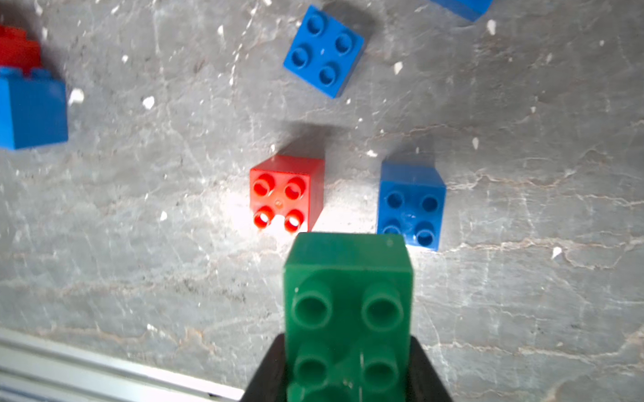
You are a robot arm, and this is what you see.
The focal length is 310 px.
Comparing the spot at pixel <584, 193> with the long green brick at <348, 280>, the nearer to the camera is the long green brick at <348, 280>.
In camera coordinates, the loose red brick at <285, 192> has a depth of 0.156m.
The spot at pixel <1, 150> is at a depth of 0.237m.
The spot at pixel <108, 291> appears at a camera distance of 0.257m.
The direct distance between the long green brick at <348, 280> and the loose red brick at <285, 192> works out to 0.092m.
From the viewpoint of this photo, the spot at pixel <346, 3> is 0.158m away.
The camera sees the spot at pixel <30, 349> at a depth of 0.297m.
